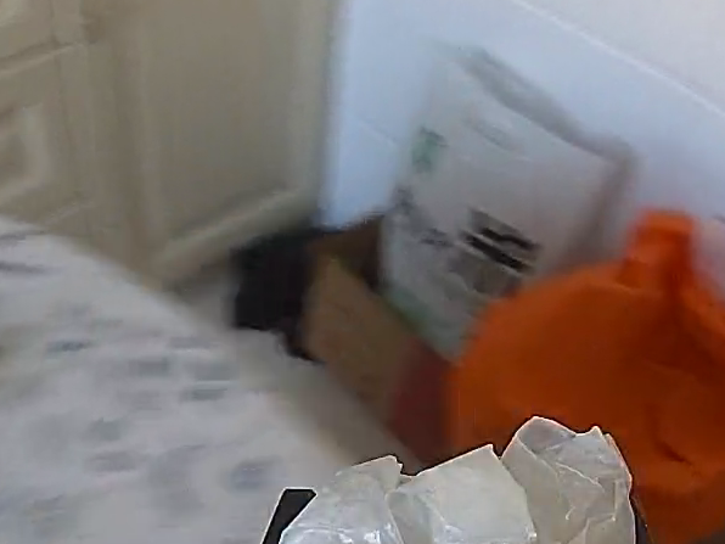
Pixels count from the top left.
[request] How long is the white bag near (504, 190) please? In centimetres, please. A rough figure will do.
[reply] 31 centimeters.
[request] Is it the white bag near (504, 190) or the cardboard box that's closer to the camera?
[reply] The white bag.
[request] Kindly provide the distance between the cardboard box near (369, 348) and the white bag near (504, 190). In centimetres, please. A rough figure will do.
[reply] 32 centimeters.
